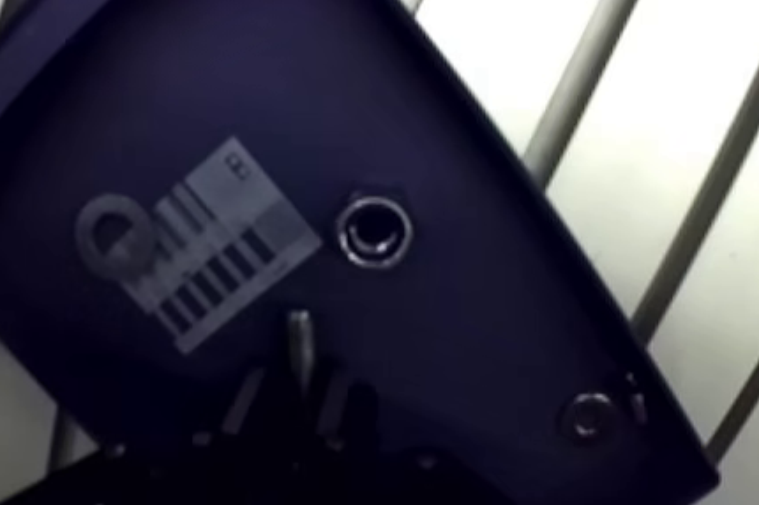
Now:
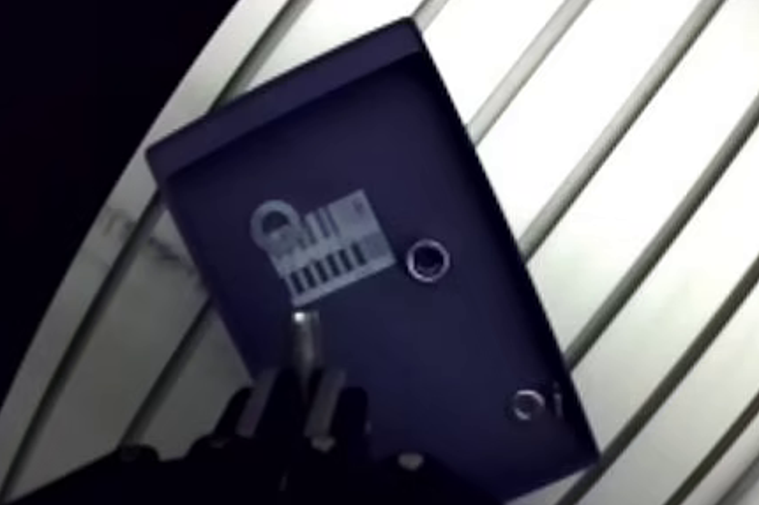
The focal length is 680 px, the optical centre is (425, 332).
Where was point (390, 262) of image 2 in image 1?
[316, 244]
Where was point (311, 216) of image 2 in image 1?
[165, 204]
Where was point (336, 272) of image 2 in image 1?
[231, 284]
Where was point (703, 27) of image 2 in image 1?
out of view
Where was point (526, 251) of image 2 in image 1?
[539, 172]
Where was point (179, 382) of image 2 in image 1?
hidden
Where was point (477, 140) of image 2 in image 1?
[414, 10]
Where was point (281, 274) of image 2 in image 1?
[147, 308]
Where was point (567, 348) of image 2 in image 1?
[636, 310]
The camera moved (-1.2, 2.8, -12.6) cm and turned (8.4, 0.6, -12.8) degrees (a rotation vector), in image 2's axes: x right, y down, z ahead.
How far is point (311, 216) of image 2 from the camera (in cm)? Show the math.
Same point in image 1: (165, 204)
Lens distortion: too large to triangulate
Depth ≈ 29.2 cm
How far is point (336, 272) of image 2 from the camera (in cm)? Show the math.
Same point in image 1: (231, 284)
Lens distortion: small
Corrected for the turn = (231, 284) rotated by (-8.4, -0.6, 12.8) degrees = (229, 340)
Parallax in x = 229 - 336 = -107 px
Pixels from centre = 229 - 425 = -196 px
Depth = (focal length × move right - pixels from centre × move ahead) / parallax = (680 × (-1.2) - (-196) × (-12.6)) / (-107) = (-816 - 2469.6) / (-107) = -3285.6 / (-107) = 30.7 cm
